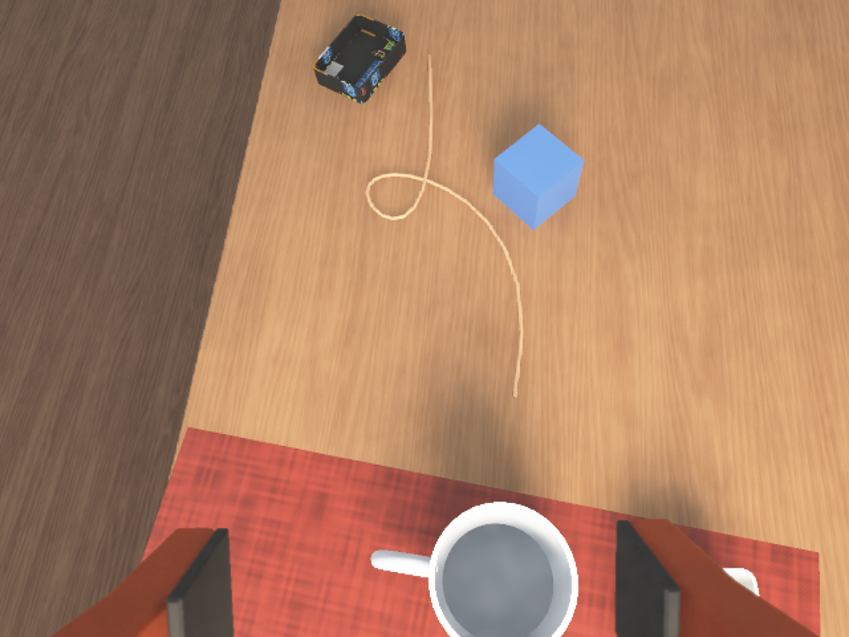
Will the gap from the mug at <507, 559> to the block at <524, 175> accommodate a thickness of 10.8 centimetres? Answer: Yep
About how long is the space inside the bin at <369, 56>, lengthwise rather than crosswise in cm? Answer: 6.9
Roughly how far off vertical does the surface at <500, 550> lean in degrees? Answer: 90
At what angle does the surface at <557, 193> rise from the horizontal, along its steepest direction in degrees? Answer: 90
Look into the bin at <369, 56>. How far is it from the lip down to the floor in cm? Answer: 1.6
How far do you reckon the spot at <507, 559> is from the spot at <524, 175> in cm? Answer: 26.5
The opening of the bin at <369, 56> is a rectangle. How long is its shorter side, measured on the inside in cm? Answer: 5.0
